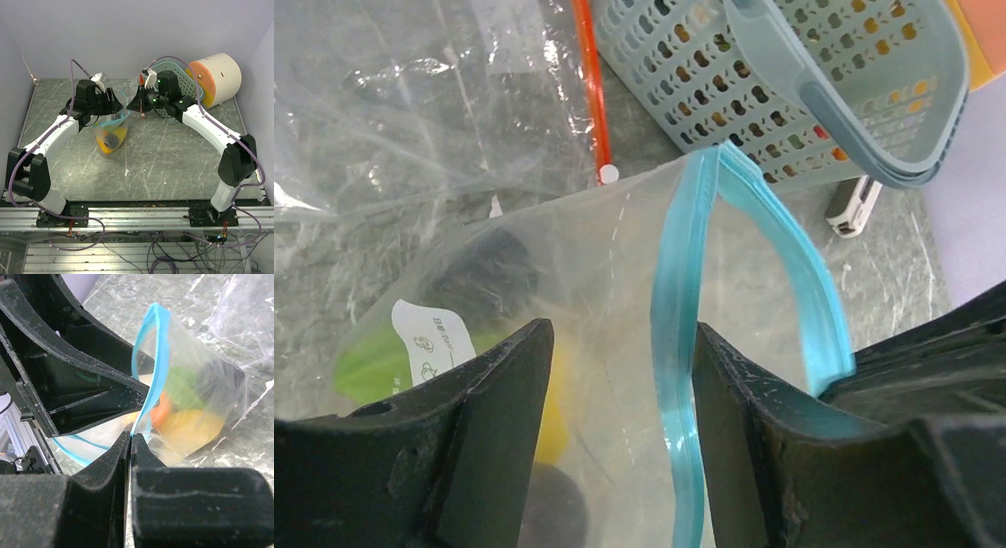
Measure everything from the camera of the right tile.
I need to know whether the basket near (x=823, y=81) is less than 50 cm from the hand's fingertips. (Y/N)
Y
